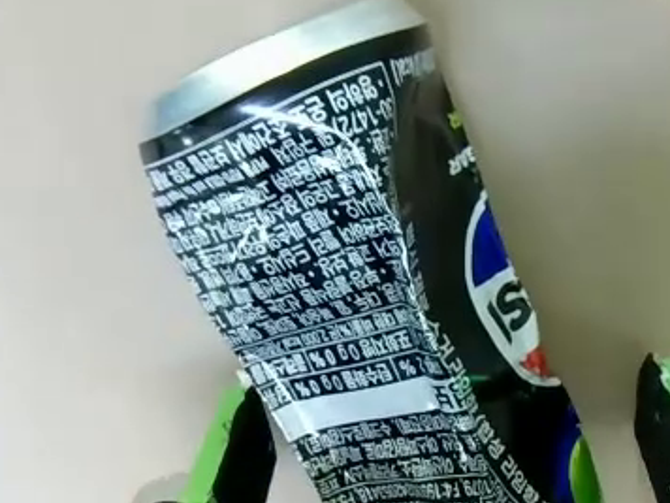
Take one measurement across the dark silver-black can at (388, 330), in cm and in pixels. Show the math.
Physical span ~ 5.1 cm
Edge pixels: (248, 386), (518, 280)
Span in pixels = sqrt((518 - 248)**2 + (386 - 280)**2) = 290 px
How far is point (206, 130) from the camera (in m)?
0.101
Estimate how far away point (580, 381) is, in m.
0.150
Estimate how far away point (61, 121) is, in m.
0.143
